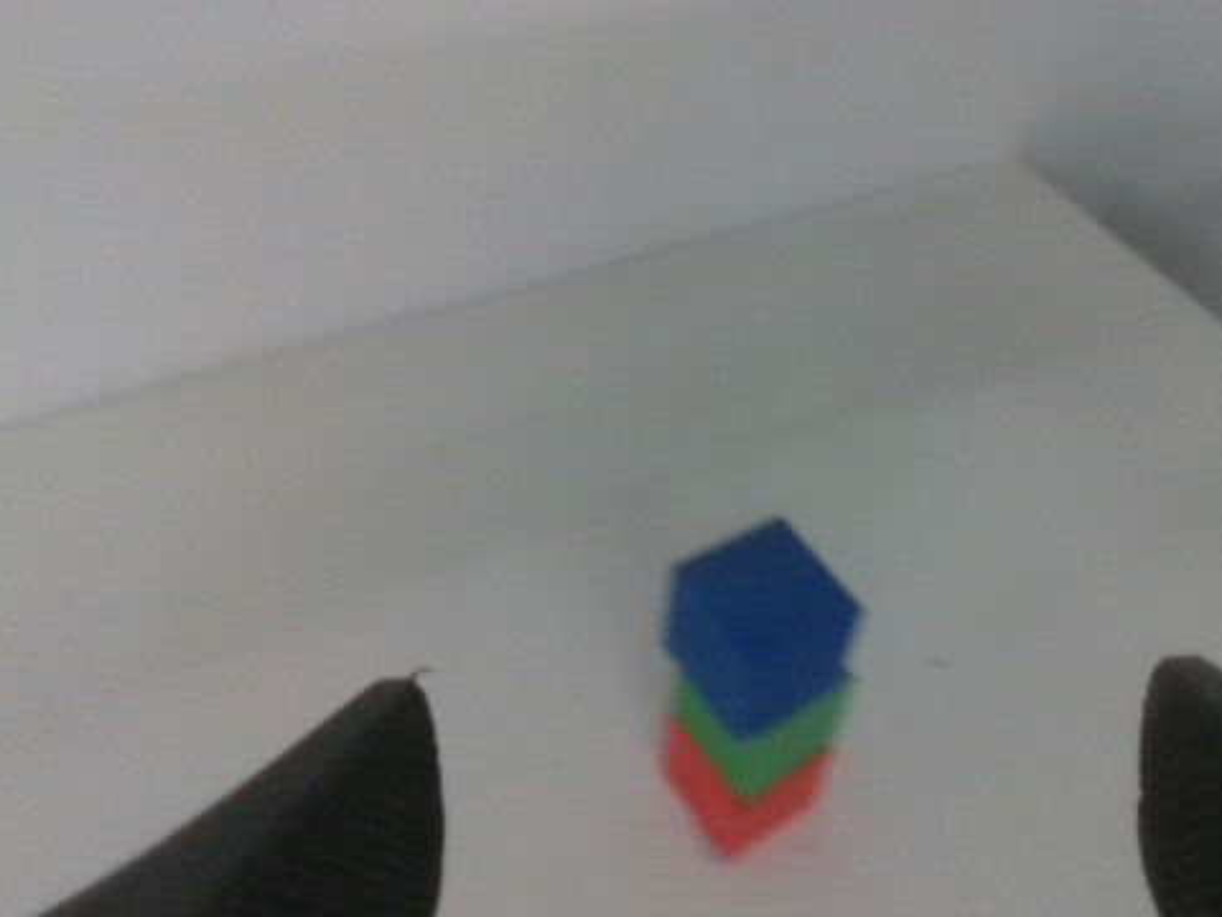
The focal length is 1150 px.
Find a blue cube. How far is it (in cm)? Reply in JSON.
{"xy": [765, 612], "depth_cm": 40.7}
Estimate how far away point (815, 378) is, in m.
0.704
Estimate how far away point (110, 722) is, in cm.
50.5
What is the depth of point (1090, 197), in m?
1.026
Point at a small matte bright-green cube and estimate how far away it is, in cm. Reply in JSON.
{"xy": [754, 760], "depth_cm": 43.9}
